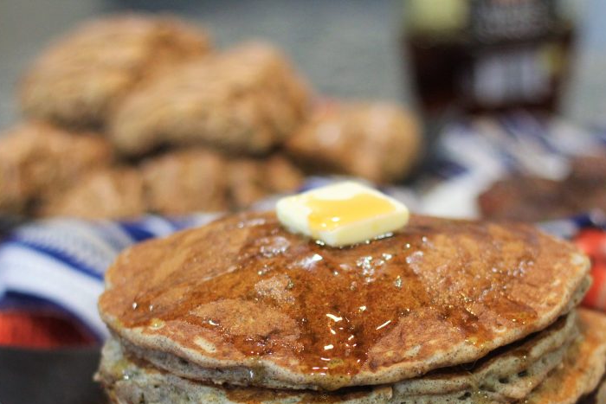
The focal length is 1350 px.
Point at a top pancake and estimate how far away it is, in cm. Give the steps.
Position in the image: (337, 301)
Opposite edges: (102, 311), (584, 287)
Span in pixels = √((584 − 102)² + (311 − 287)²) = 483 px
Physical span ≈ 10.8 cm
Distance = focal length × physical span ÷ span in pixels = 1350 × 10.8 ÷ 483 = 30.2 cm
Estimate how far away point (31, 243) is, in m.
0.46
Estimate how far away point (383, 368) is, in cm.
28.4
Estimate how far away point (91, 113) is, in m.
0.58
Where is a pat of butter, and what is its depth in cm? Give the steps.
Position in the image: (342, 214)
Opposite edges: (277, 213), (408, 214)
Span in pixels = √((408 − 277)² + (214 − 213)²) = 131 px
Physical span ≈ 3.1 cm
Distance = focal length × physical span ÷ span in pixels = 1350 × 3.1 ÷ 131 = 31.9 cm
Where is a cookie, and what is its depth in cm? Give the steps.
Position in the image: (215, 105)
Opposite edges: (107, 127), (306, 86)
Span in pixels = √((306 − 107)² + (127 − 86)²) = 203 px
Physical span ≈ 8.3 cm
Distance = focal length × physical span ÷ span in pixels = 1350 × 8.3 ÷ 203 = 55.2 cm
